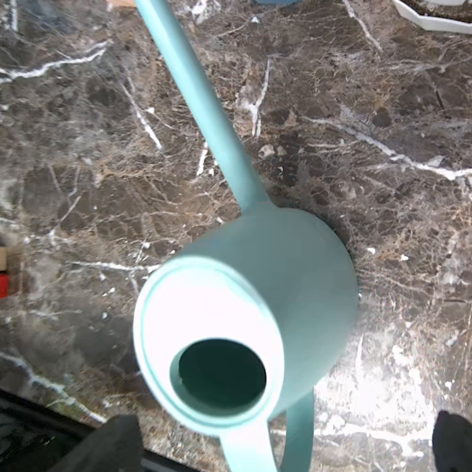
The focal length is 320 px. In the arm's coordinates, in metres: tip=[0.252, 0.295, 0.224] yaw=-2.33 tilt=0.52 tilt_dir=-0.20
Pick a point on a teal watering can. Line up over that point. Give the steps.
Teal watering can: pixel (244, 313)
Going straight down, the gripper lands at: (350, 298)
Gap right in the image ≈ -0.032 m
Gap up in the image ≈ 0.021 m (measured parallel to the ground, though from here the point appears below the landing spot)
Image right, in the arm's axes = (cos(yaw), sin(yaw)) = (cos(-2.33), sin(-2.33)) = (-0.688, -0.725)
Image up, in the arm's axes = (-sin(yaw), cos(yaw)) = (0.725, -0.688)
Move = gap right × image right + gap up × image up = -0.032 × (-0.688, -0.725) + 0.021 × (0.725, -0.688) = (0.037, 0.009) m
New position = tip + move = (0.252, 0.295) + (0.037, 0.009) = (0.289, 0.304) m
Distance to move = √(0.037² + 0.009²) = 0.038 m
Lined up before moving (within 0.02 m)? 0.038 ≥ 0.02, so no
